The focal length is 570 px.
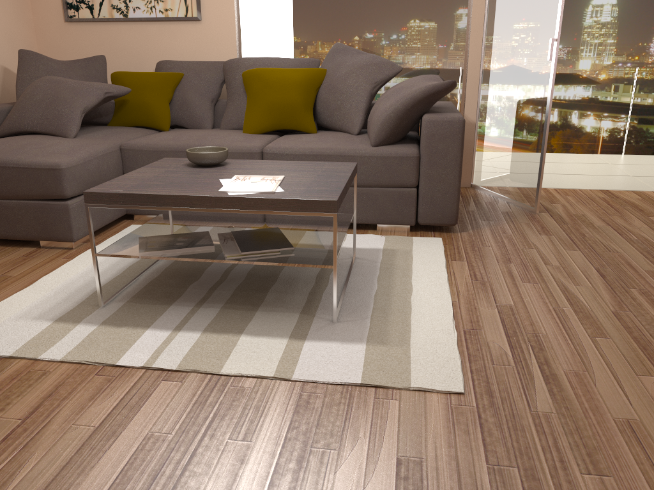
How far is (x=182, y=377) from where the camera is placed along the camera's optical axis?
2.07m

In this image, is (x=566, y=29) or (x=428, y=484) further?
(x=566, y=29)

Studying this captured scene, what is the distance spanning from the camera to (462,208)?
4.34m

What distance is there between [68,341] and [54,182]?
133 cm

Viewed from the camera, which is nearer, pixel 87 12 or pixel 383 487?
pixel 383 487

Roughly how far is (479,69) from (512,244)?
189 centimetres

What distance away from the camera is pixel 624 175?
5501 mm

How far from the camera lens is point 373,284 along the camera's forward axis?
2.88 m

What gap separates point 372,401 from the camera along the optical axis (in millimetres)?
1928

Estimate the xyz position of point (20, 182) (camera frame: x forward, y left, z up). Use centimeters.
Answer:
(332, 179, 36)

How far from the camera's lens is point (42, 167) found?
3268 mm

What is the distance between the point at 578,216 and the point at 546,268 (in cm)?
122

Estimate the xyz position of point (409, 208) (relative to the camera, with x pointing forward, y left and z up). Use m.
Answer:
(3.68, -0.53, 0.24)

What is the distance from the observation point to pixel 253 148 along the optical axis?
372 cm

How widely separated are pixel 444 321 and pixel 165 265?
62.3 inches

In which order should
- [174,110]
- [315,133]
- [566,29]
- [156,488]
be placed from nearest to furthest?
[156,488], [315,133], [174,110], [566,29]

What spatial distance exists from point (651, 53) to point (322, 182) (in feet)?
23.0

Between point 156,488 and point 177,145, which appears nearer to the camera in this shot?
point 156,488

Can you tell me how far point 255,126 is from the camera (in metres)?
4.14

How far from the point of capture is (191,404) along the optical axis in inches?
75.2

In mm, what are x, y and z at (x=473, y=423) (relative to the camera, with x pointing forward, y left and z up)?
(1811, -469, -573)

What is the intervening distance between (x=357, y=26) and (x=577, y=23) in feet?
15.3

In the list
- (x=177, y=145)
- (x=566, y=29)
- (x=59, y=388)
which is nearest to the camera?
(x=59, y=388)
